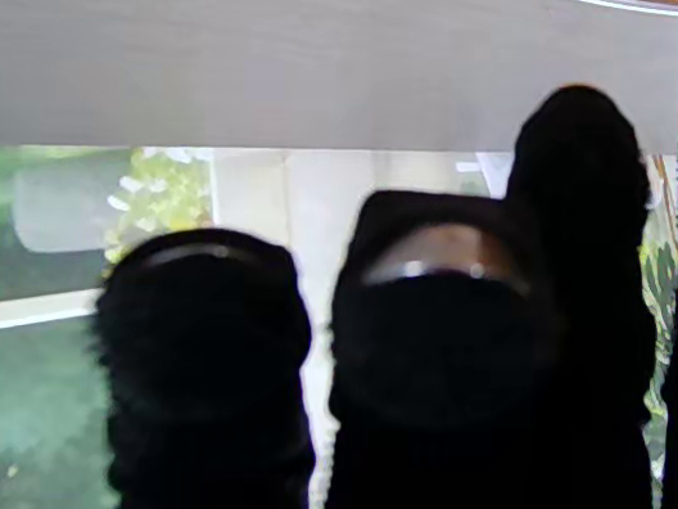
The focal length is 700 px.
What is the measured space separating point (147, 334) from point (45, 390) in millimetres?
345

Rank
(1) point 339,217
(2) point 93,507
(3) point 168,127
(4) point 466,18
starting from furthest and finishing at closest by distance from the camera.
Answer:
(1) point 339,217 → (2) point 93,507 → (3) point 168,127 → (4) point 466,18

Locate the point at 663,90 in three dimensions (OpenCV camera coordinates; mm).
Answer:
(180, -91, 358)

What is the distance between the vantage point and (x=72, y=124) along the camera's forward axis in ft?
1.106

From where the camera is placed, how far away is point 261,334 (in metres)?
0.077

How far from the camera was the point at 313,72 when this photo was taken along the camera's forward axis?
0.900ft

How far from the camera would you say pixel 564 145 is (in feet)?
0.290

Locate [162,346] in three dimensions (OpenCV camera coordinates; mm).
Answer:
(-16, 9, 75)

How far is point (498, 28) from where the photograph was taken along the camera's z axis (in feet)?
0.761

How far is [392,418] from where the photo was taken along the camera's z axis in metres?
0.071

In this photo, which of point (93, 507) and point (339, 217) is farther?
point (339, 217)

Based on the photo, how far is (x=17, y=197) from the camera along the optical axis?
38.5cm

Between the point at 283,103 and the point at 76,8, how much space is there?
0.431 feet

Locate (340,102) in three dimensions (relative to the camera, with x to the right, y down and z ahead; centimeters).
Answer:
(0.2, -7.1, 33.0)

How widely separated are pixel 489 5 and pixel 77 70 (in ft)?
0.459

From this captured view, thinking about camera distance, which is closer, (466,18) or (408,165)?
(466,18)

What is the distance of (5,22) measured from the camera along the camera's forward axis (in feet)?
0.683

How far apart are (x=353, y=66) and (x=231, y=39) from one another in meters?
0.055

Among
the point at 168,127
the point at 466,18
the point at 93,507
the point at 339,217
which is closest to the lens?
the point at 466,18

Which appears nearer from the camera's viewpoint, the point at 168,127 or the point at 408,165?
the point at 168,127

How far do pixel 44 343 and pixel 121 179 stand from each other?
0.090 meters

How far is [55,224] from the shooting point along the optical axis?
1.295 feet

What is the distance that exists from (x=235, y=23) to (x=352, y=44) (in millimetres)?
43
